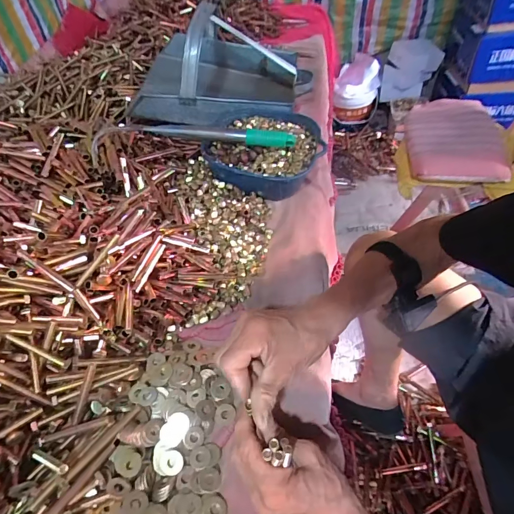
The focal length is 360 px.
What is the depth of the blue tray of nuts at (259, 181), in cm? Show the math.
Edge pixels: (201, 148), (327, 148)
Actual size ≈ 25.1 cm
Size in the image = 327 - 201 = 126 px
Depth = focal length · actual size / size in the image = 360 · 25.1 / 126 = 71.7 cm
